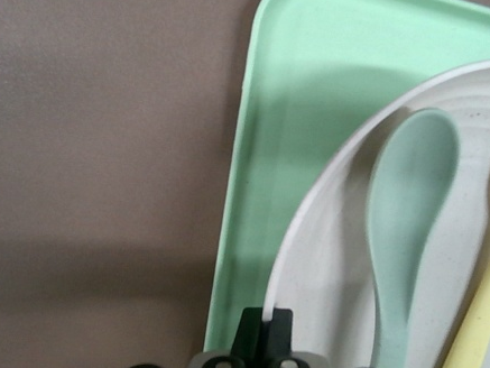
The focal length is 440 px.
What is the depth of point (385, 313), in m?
0.17
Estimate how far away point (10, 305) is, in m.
0.20
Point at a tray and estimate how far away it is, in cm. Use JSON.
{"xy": [347, 38], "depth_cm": 21.1}
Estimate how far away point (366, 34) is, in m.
0.21
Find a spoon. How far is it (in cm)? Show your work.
Position in the image: (416, 165)
Opposite edges: (375, 318), (430, 107)
Span in pixels = sqrt((430 - 375)^2 + (318 - 107)^2) = 218 px
Actual span ≈ 8.5 cm
Distance from the camera = focal length * actual span / span in pixels = 440 * 8.5 / 218 = 17.2 cm
